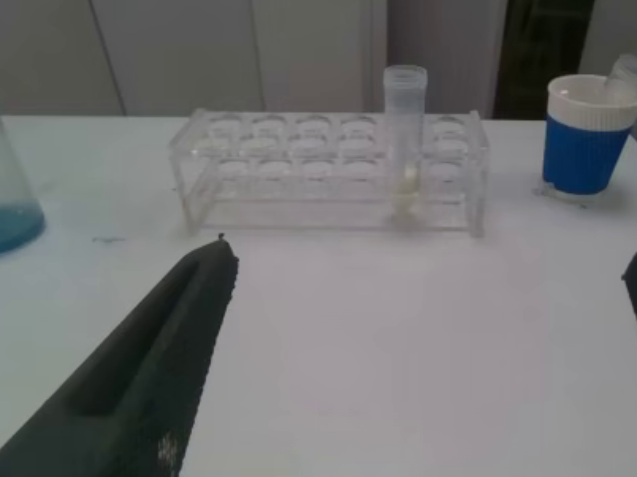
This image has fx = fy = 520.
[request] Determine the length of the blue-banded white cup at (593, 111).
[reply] close to 104 millimetres
